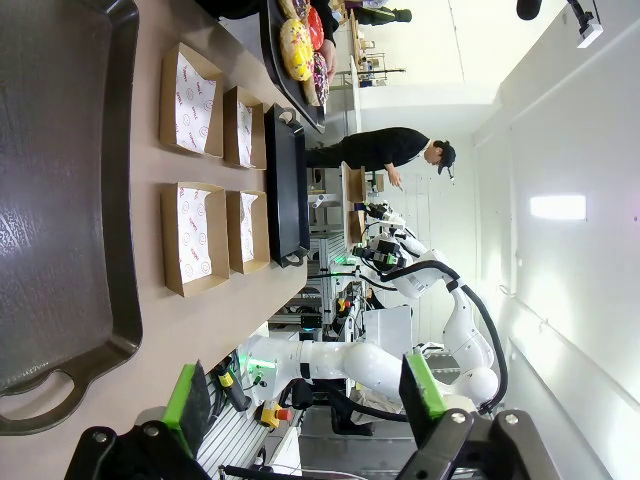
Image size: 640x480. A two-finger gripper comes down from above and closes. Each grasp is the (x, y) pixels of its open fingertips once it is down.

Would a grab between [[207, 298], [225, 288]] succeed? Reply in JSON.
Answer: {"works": false, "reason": "misses"}

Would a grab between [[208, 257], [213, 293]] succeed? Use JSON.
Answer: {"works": true}

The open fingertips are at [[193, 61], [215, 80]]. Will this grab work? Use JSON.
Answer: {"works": false, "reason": "too_narrow"}

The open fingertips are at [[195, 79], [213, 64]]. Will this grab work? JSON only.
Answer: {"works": true}

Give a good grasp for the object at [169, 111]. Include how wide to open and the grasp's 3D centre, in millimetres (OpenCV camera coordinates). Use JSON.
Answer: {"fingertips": [[184, 71], [186, 42]], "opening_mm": 48, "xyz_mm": [-192, -271, 447]}

